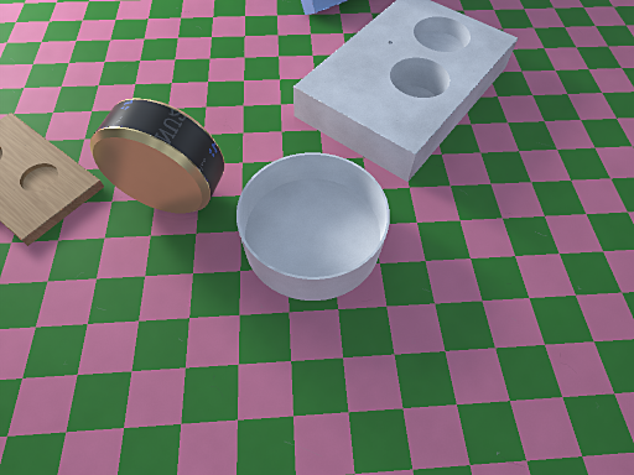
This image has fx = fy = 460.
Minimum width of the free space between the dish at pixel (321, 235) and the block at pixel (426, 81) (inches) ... 1.5
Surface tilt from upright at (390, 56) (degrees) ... 89
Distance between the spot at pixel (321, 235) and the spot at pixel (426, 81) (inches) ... 7.4
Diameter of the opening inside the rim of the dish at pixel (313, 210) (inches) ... 3.9
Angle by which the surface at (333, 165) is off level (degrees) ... 88
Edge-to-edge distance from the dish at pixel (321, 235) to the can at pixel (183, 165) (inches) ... 0.8
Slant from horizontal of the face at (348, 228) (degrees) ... 0
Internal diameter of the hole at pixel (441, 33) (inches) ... 2.0
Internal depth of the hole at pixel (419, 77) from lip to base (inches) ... 1.2
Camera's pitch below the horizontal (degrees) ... 59
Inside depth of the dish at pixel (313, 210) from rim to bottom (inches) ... 1.1
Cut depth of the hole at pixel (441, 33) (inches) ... 0.6
